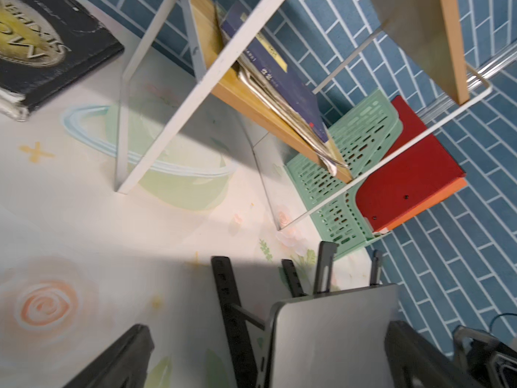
The approach-axis offset between the TCP and the black book is 222 mm.
For the TCP to aim directly at the black book, the required in-plane correction is 256 mm left and 99 mm up.
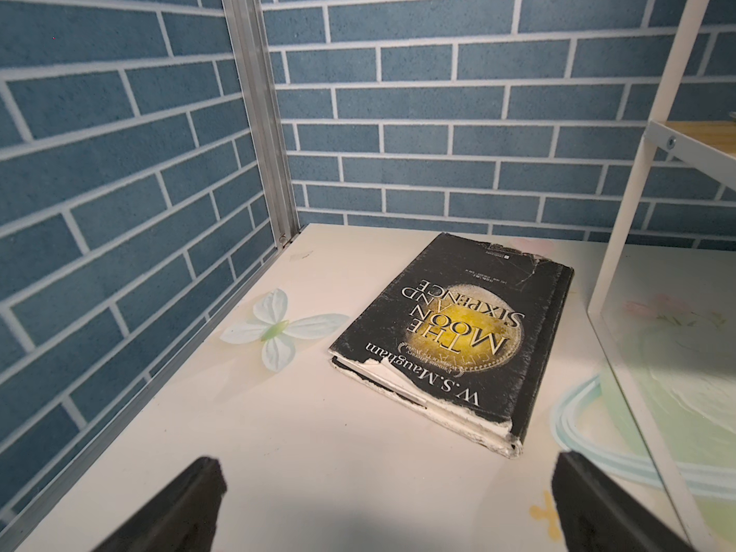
The approach-axis offset between the TCP and the black book at (446, 344) is 161 mm.
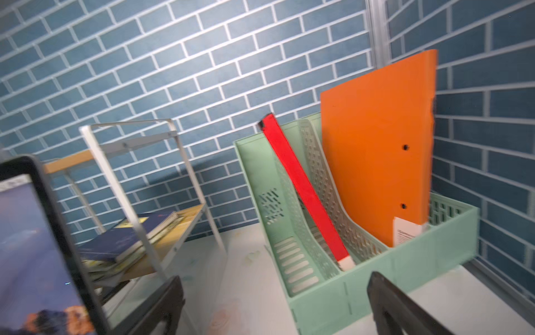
The approach-axis offset between the TCP and the laptop lid is 22 mm.
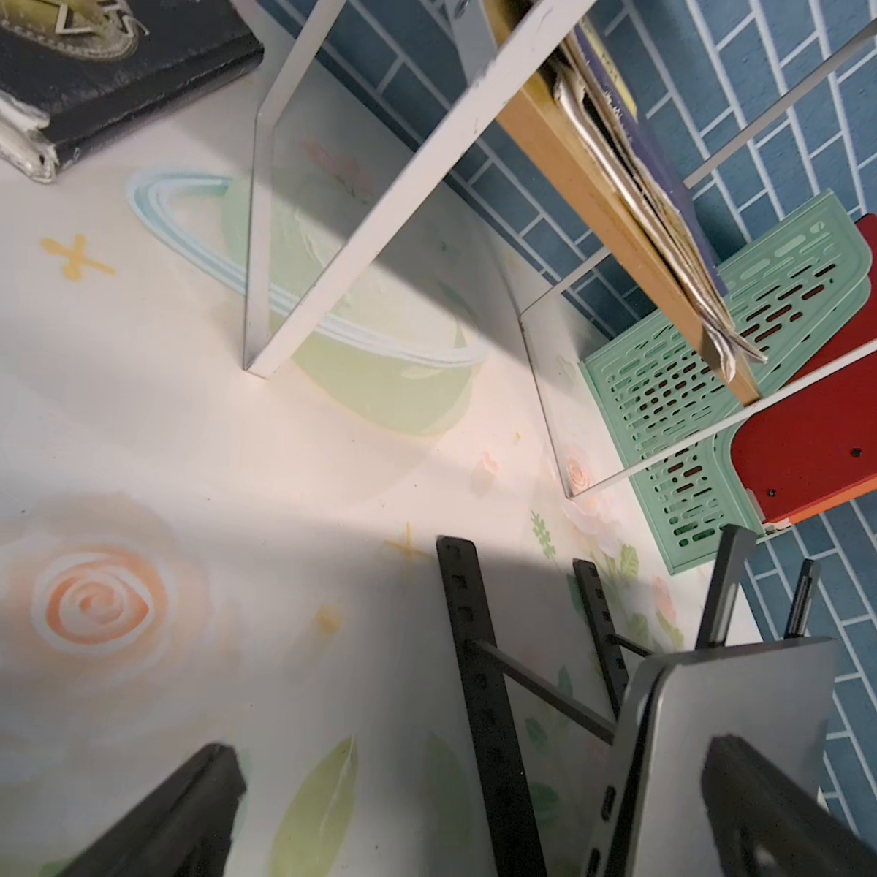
The approach-axis offset between the TCP and the black book is 184 mm.
